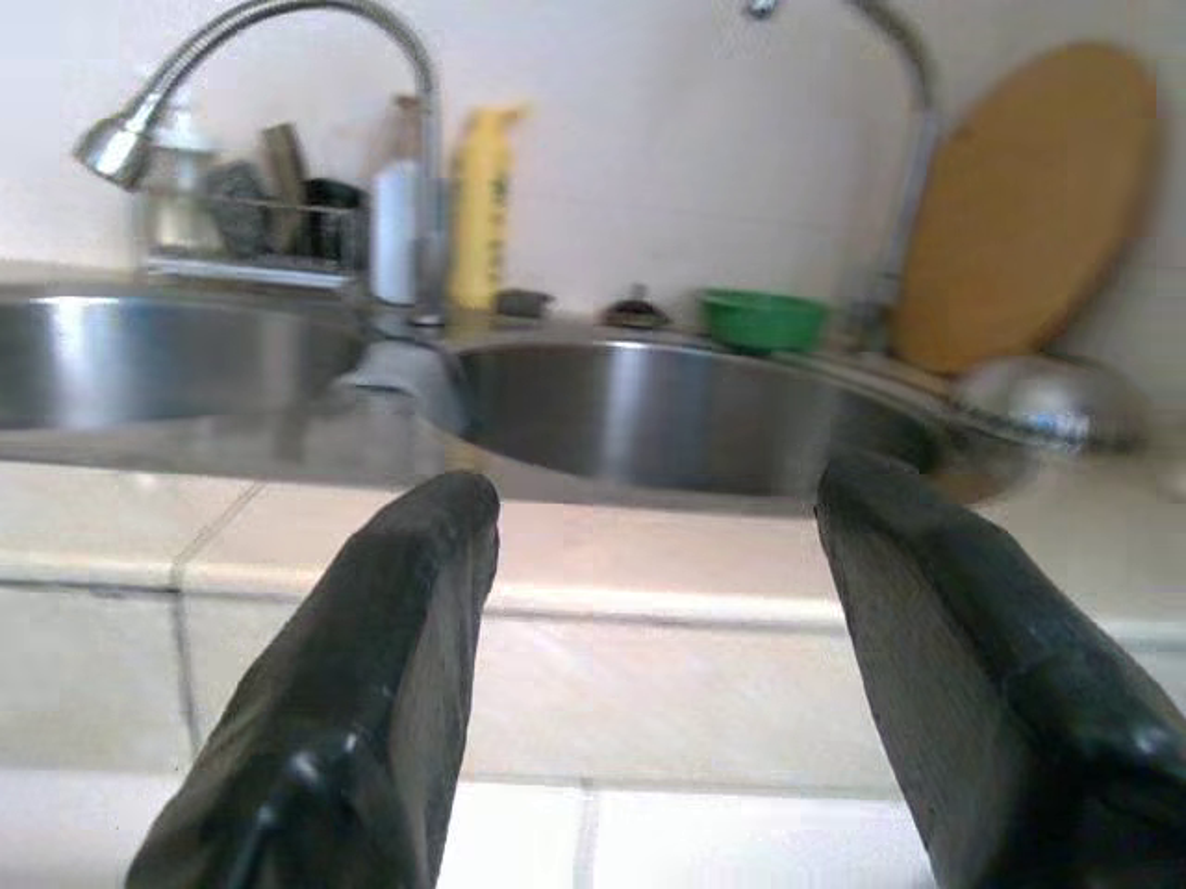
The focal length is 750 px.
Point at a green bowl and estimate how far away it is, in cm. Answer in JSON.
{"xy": [744, 319], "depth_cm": 70.3}
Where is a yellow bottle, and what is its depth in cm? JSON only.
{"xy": [484, 156], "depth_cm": 70.6}
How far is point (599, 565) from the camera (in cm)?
25.9
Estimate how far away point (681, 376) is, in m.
0.713
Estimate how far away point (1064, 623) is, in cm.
6.1
